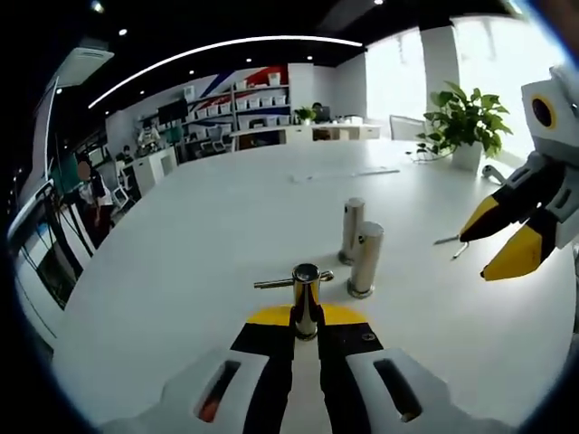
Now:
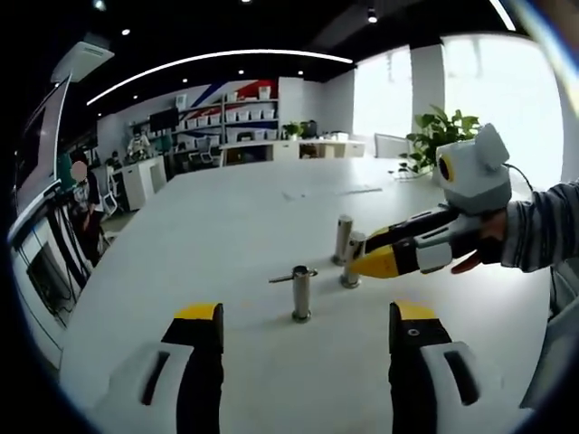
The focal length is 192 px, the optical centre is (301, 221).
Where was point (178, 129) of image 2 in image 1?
[188, 120]
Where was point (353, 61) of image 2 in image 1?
[363, 45]
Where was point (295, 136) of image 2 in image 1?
[308, 120]
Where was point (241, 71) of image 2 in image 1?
[248, 60]
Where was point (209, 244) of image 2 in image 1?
[199, 237]
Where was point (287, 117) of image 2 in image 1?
[298, 103]
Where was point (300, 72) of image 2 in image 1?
[310, 57]
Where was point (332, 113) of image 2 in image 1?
[344, 97]
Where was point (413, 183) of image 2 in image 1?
[433, 166]
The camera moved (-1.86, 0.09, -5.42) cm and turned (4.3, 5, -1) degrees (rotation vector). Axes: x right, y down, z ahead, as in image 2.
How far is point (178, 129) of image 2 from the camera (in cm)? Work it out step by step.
In image 1: (188, 120)
Lens distortion: too large to triangulate
Estimated depth ≈ 396.4 cm
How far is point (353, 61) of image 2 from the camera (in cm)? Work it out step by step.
In image 1: (363, 45)
Lens distortion: too large to triangulate
Estimated depth ≈ 329.2 cm
